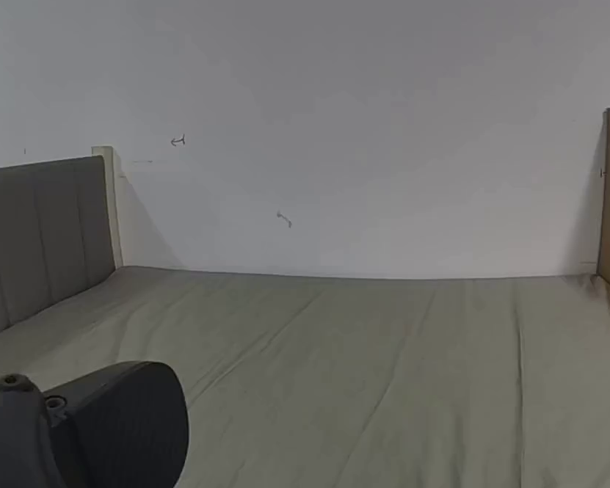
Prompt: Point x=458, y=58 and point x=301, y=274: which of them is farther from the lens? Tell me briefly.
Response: My answer is point x=301, y=274.

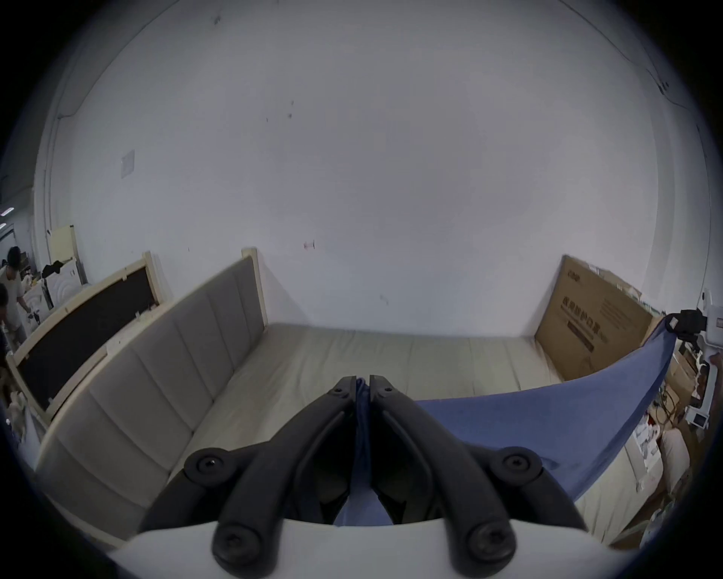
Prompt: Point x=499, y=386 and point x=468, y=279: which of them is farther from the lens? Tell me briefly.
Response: My answer is point x=468, y=279.

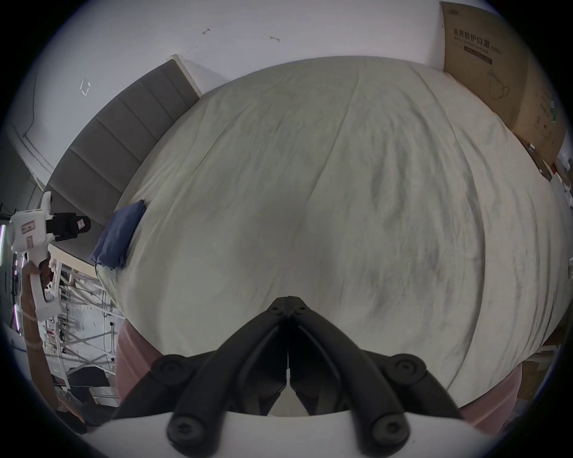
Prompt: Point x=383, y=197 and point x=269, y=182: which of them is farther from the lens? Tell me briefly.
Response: My answer is point x=269, y=182.

